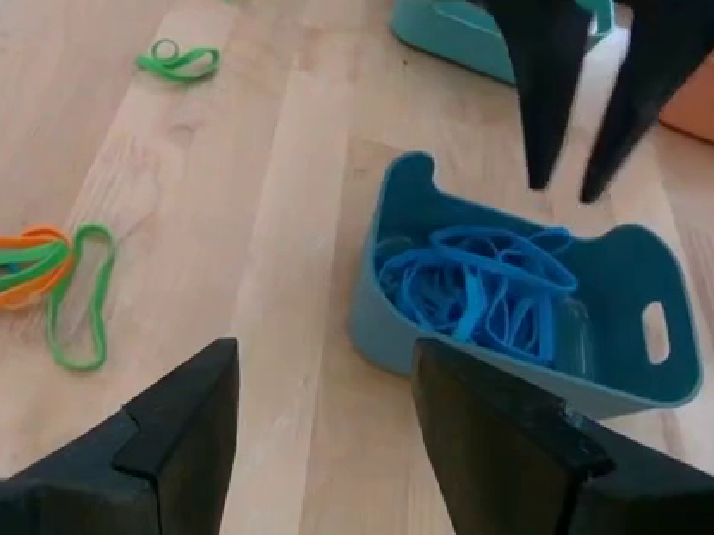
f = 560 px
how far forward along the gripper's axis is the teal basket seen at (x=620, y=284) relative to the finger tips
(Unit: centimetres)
Approx. 17.8cm.
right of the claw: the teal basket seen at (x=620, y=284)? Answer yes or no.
Yes.
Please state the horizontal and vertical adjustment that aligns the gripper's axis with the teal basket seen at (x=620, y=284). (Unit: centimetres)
Right by 17.0cm; down by 4.9cm.
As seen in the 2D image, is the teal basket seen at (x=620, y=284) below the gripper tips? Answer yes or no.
No.
